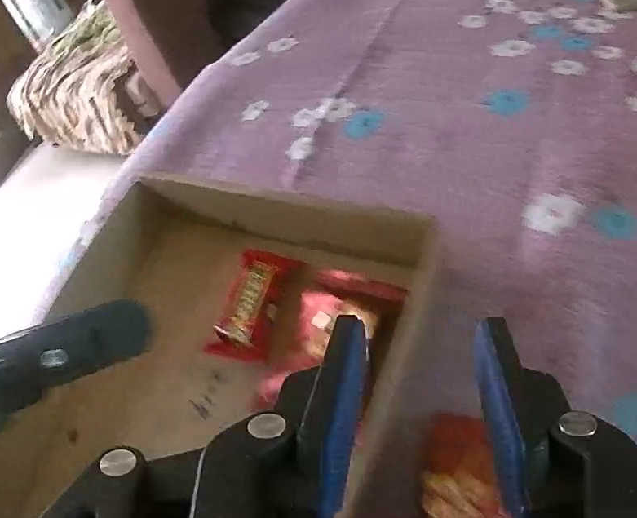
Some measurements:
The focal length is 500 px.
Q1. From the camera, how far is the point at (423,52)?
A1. 324 mm

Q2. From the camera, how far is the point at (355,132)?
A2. 298 mm

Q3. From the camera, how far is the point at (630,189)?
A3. 201 mm

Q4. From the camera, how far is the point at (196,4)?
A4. 1240 mm

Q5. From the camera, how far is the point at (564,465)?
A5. 72 mm

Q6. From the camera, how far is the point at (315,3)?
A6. 429 mm

